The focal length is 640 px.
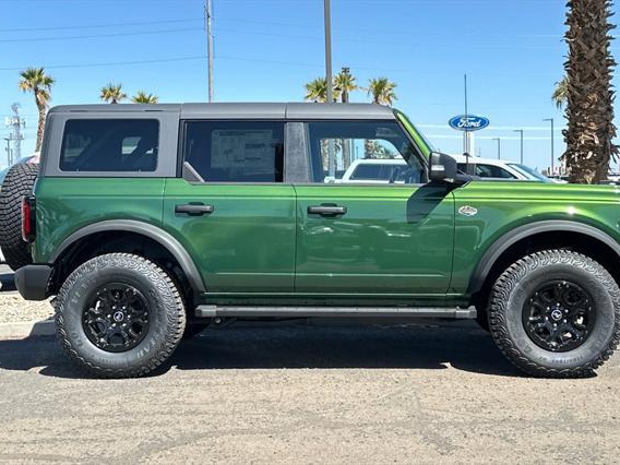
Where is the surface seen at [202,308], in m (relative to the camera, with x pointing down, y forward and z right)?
(0.60, 5.13, -0.85)

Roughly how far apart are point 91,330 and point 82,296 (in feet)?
0.93

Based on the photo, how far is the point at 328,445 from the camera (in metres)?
3.78

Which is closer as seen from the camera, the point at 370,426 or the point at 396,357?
the point at 370,426

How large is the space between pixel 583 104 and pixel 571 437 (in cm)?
504

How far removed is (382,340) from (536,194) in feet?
7.34

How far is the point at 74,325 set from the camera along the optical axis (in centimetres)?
507

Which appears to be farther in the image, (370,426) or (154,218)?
(154,218)

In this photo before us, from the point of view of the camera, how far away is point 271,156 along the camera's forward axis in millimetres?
5211

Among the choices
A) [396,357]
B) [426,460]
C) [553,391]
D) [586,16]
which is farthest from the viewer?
[586,16]

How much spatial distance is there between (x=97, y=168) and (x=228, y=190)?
1.10 metres

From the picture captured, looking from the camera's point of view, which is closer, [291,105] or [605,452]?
[605,452]

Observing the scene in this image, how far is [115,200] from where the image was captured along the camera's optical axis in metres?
5.08

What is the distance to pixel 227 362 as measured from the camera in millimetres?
5623

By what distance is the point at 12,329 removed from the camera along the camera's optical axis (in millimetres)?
6616

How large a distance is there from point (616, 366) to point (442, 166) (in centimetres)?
230

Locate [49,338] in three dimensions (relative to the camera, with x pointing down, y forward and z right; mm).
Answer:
(1073, 6536, -2623)

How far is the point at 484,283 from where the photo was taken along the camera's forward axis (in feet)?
17.0

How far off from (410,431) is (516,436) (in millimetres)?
636

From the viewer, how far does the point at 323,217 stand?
16.4 ft

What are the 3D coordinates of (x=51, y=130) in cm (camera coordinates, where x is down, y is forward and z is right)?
(-82, 524, -208)

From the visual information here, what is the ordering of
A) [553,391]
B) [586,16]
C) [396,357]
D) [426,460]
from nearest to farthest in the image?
1. [426,460]
2. [553,391]
3. [396,357]
4. [586,16]

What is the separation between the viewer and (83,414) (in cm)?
437
